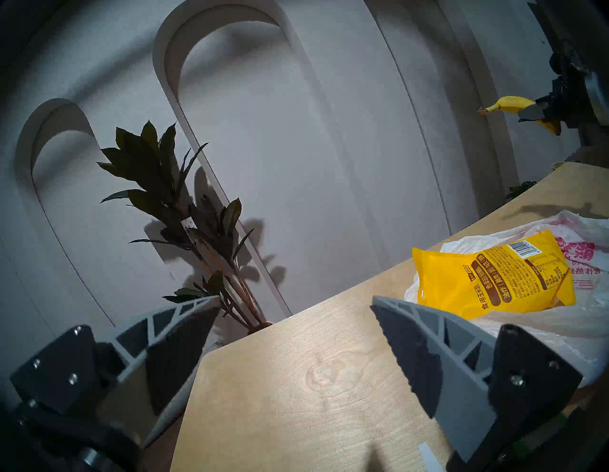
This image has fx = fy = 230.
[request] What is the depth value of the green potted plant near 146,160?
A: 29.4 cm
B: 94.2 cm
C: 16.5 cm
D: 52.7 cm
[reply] B
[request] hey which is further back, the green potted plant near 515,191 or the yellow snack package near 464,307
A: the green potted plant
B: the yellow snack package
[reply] A
